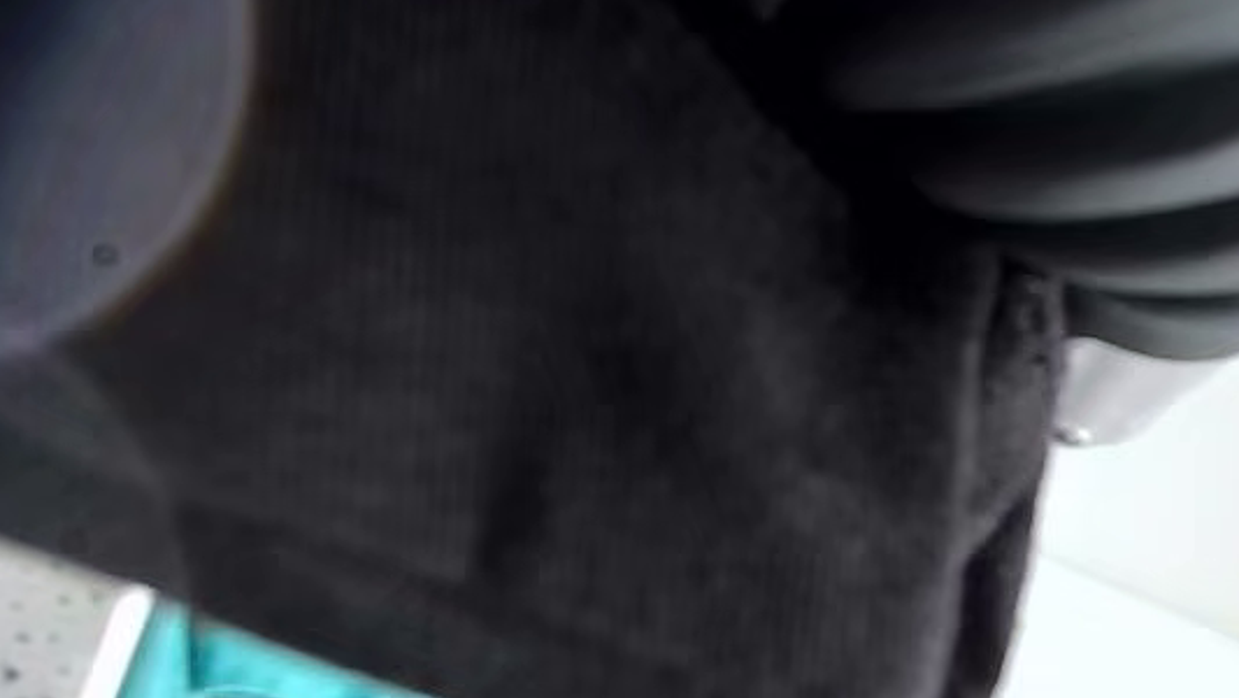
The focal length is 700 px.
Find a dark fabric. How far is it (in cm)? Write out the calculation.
Position in the image: (519, 392)
Edge pixels: (410, 685), (666, 3)
Apparent size = sqrt((666 - 410)^2 + (685 - 3)^2) = 728 px
Real size ≈ 7.4 cm
Depth = focal length * real size / apparent size = 700 * 7.4 / 728 = 7.1 cm
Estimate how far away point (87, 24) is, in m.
0.060
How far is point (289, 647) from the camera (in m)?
0.073
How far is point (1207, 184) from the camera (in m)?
0.062
